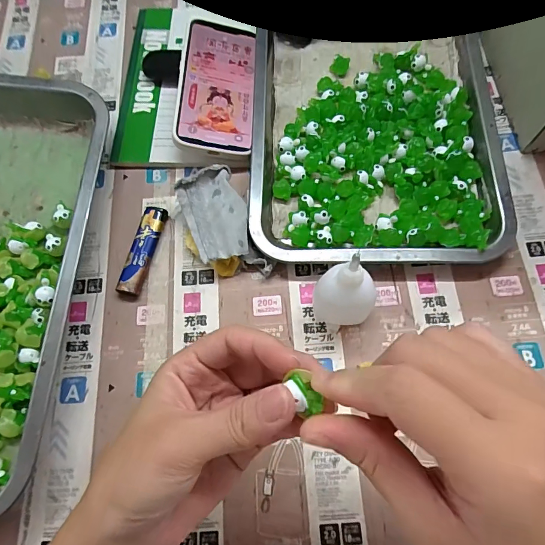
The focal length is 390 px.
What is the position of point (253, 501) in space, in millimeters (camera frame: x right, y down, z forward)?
(-13, 157, 267)

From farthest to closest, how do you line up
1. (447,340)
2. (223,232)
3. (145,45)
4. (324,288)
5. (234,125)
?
1. (145,45)
2. (234,125)
3. (223,232)
4. (324,288)
5. (447,340)

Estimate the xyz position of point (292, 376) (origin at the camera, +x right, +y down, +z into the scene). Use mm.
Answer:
(9, 45, 169)

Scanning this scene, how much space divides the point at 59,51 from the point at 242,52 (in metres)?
0.214

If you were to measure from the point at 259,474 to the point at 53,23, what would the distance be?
1.725ft

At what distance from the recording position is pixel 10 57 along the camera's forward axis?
1.436 feet

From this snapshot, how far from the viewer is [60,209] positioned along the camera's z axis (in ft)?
1.136

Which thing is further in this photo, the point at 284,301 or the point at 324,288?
the point at 284,301

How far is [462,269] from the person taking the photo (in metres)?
0.317

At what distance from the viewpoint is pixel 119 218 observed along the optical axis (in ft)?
1.158

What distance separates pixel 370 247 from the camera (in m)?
0.321

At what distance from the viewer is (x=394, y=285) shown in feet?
1.040

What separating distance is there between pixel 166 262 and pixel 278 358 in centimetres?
19.3

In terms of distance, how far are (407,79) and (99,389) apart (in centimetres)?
38.8

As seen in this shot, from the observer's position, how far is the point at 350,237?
0.325 m

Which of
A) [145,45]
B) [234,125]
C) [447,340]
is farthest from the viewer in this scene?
[145,45]

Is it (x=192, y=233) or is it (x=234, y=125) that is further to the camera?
(x=234, y=125)

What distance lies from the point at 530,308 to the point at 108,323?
337 mm

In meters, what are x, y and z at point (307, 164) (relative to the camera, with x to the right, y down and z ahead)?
(0.031, -0.095, 0.341)

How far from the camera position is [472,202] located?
325 millimetres

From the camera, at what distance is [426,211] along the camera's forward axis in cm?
32.6

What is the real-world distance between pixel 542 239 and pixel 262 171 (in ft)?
0.796

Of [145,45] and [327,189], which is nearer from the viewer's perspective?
[327,189]
